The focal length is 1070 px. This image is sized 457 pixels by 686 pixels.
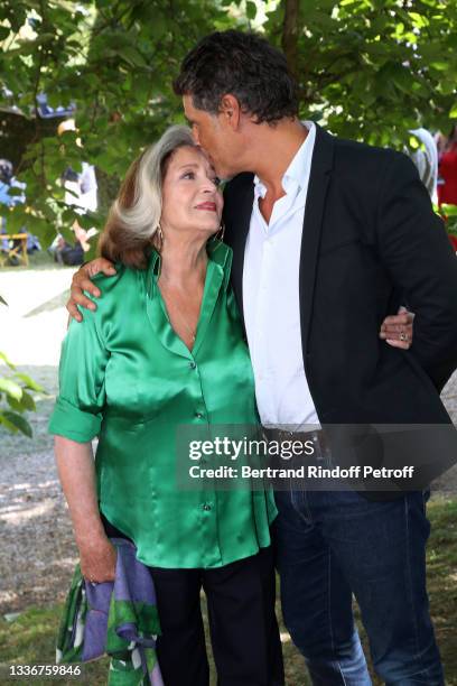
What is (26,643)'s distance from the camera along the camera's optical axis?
194 inches

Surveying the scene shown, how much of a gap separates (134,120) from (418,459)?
253cm

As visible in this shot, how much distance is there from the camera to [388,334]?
269 cm

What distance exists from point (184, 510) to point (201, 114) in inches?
41.9

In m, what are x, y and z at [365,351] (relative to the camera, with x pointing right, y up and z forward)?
(0.34, -0.02, 2.67)

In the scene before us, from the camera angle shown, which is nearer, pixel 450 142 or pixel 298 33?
pixel 298 33

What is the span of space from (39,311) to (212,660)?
1229 cm

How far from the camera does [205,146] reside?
283 centimetres

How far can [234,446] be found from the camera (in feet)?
9.52

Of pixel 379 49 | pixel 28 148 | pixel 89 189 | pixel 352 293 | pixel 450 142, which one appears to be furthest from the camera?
pixel 89 189

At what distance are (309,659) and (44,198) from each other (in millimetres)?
2321

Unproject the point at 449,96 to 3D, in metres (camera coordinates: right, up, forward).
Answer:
(0.99, 1.10, 4.78)

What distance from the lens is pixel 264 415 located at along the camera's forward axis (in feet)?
9.45

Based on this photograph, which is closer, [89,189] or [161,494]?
[161,494]

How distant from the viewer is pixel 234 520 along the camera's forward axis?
2.93 m

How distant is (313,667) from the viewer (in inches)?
127

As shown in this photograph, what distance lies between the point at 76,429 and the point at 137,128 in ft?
7.15

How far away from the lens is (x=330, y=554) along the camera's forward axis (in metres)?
3.05

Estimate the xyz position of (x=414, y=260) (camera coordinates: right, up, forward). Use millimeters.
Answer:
(447, 197, 2557)

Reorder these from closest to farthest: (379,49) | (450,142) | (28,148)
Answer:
(379,49), (28,148), (450,142)

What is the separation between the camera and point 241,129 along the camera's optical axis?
9.09 ft

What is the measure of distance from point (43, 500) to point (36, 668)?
3415mm

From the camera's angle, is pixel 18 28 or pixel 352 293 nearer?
pixel 352 293
